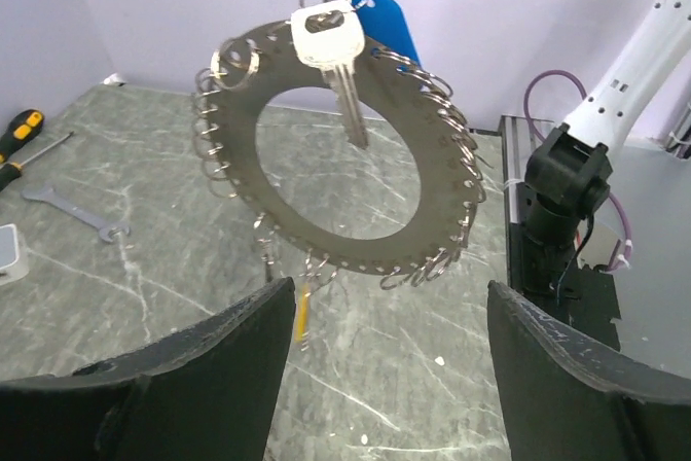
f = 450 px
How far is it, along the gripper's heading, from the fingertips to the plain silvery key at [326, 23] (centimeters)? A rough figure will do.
8 centimeters in the pointing direction.
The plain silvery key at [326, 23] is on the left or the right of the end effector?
Going by the photo, left.
